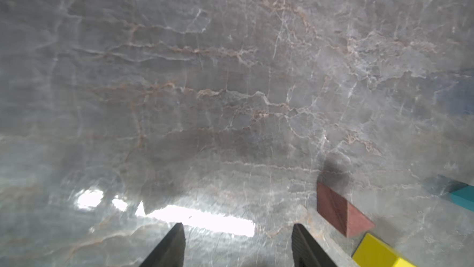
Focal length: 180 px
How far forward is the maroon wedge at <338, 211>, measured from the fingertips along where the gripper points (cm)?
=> Around 3.0 centimeters
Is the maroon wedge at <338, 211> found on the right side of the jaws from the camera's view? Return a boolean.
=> True
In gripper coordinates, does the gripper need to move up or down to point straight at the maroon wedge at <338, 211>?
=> Down
